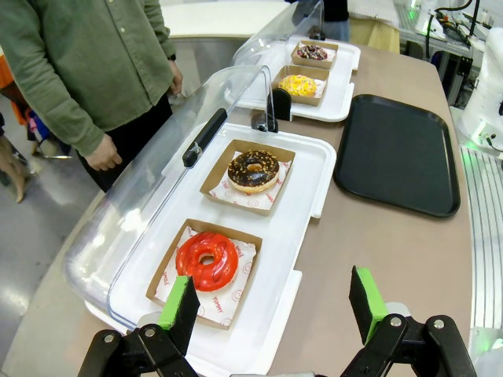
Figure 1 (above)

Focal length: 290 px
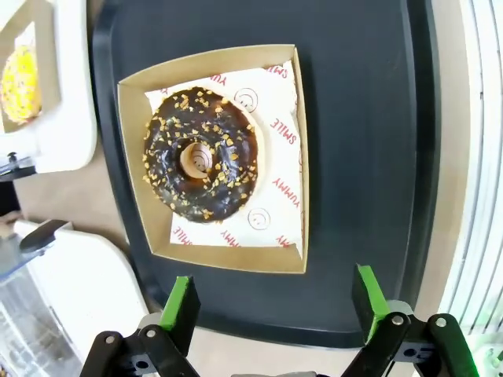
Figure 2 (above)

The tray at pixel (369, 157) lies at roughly 183 mm from the camera.
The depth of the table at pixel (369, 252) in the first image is 422 mm.
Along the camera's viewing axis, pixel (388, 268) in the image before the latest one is 401 mm out.
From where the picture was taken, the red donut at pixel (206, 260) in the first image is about 410 mm away.
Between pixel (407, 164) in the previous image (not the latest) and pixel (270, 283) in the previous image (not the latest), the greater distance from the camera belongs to pixel (407, 164) in the previous image (not the latest).
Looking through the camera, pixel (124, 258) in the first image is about 241 mm away.
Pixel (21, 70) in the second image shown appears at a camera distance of 220 mm.
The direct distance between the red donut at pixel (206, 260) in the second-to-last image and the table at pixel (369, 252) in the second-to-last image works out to 256 mm.
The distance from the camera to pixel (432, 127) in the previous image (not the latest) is 604 mm.
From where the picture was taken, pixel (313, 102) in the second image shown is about 184 mm away.
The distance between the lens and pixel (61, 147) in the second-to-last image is 1991 mm.
